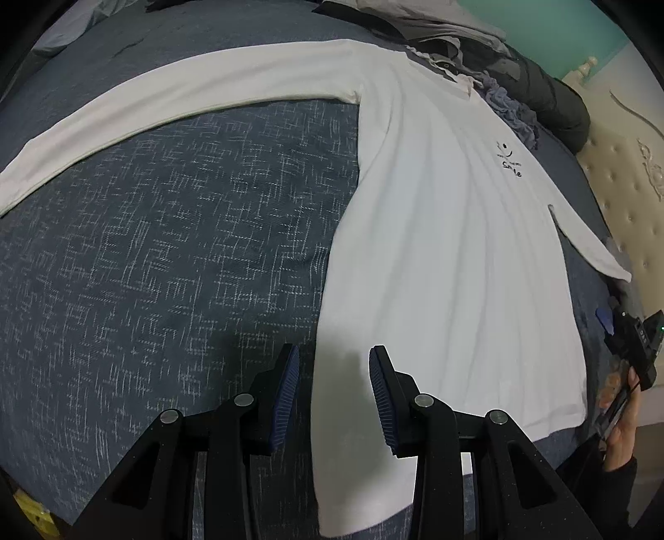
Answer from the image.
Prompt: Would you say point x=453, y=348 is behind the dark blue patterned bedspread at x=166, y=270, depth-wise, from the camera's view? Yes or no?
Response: Yes.

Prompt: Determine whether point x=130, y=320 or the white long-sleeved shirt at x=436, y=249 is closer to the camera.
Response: Point x=130, y=320.

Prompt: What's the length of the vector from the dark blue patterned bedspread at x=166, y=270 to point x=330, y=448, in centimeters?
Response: 16.4 cm.

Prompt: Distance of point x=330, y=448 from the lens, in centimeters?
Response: 14.7 cm.

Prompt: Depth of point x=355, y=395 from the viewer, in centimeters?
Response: 16.4 cm.

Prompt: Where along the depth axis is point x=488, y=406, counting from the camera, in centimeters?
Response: 19.3 cm.

